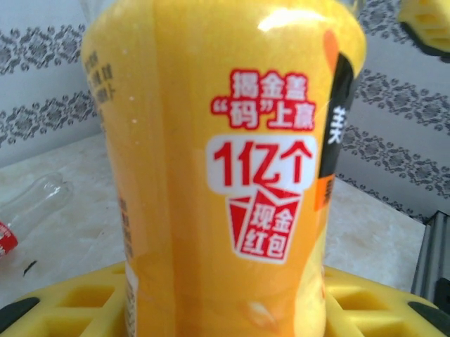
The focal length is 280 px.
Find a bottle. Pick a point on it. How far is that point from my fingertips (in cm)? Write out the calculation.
Where the fingertips would meet: at (222, 271), depth: about 9.4 cm
Bottle: at (49, 193), depth: about 45.0 cm
Forward = object depth - fingertip depth = 45.0 - 9.4 = 35.6 cm
Right of the fingertips: about -28.1 cm
Down from the fingertips: about 0.3 cm
Total distance = sqrt(forward^2 + right^2 + down^2) = sqrt(35.6^2 + (-28.1)^2 + 0.3^2) = 45.4 cm
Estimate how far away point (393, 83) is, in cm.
58.6
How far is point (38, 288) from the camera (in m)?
0.371
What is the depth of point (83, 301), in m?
0.071
